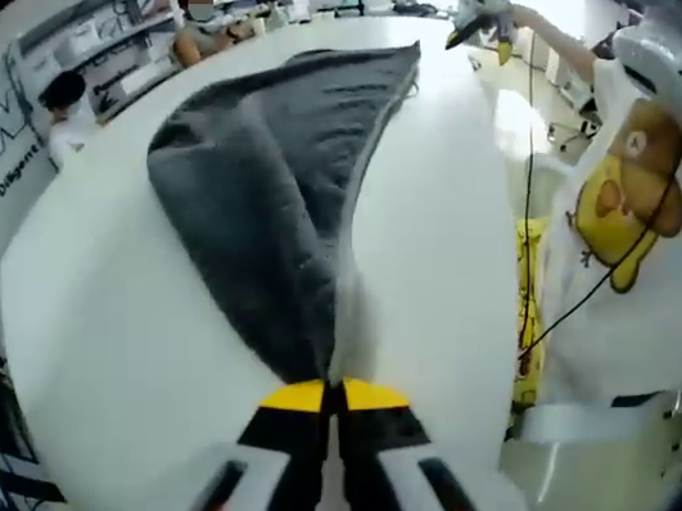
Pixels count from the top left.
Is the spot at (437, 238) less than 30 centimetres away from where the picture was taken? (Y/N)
Y

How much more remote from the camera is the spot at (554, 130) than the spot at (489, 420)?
Approximately 171.6 centimetres

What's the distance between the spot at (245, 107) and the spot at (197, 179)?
Approximately 13.7 centimetres

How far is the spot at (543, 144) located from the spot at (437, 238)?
Approximately 244.6 centimetres

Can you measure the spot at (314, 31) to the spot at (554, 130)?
Approximately 240.4 centimetres

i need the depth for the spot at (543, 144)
Approximately 168.6 centimetres

